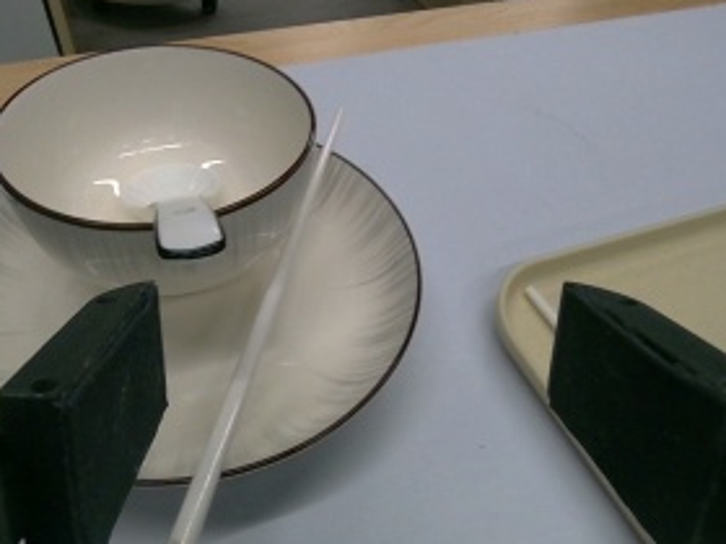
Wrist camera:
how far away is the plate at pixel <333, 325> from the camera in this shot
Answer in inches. 8.9 in
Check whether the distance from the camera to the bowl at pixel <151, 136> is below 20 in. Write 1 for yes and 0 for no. 1
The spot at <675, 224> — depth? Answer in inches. 11.4 in
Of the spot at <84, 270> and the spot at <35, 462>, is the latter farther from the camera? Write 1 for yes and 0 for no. 0
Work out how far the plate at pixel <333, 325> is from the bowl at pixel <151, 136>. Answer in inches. 4.5 in
